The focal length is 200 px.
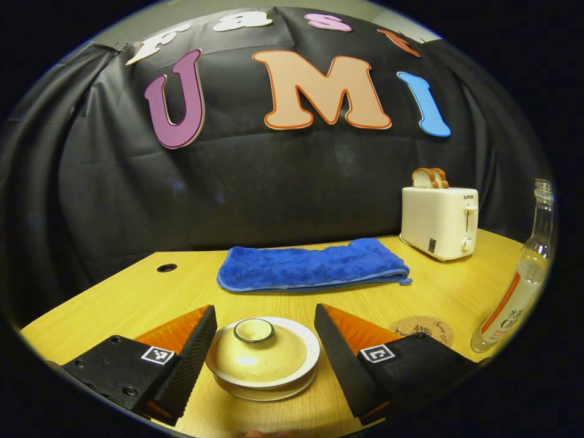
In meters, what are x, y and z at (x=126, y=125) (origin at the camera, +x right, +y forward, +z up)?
(-0.498, 0.372, 0.342)

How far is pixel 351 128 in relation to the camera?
1.370ft

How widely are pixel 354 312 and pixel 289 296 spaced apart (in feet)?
0.340

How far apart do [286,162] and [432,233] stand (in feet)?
1.209

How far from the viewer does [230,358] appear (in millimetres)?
95

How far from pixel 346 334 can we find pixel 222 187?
1.463 ft

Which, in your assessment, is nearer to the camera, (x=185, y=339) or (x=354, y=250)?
(x=185, y=339)

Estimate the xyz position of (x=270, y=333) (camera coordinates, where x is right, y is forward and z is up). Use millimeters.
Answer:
(-12, 107, -84)

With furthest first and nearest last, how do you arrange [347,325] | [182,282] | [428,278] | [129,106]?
1. [129,106]
2. [182,282]
3. [428,278]
4. [347,325]

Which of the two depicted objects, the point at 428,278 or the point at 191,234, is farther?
the point at 191,234

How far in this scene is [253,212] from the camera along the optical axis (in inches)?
18.88

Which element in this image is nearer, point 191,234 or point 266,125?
point 266,125

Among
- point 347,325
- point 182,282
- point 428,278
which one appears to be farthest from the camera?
point 182,282

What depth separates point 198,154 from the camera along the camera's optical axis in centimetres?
42.4

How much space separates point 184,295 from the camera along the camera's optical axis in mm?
272

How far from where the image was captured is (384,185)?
1.526ft

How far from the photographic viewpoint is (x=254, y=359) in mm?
95

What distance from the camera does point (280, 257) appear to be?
1.218 ft

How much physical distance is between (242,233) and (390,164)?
0.439 m

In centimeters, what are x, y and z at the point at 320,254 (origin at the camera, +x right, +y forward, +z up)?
(5.5, 37.3, -7.7)

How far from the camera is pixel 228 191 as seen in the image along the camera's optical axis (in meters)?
0.460

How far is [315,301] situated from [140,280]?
1.209ft

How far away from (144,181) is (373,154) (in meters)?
0.624
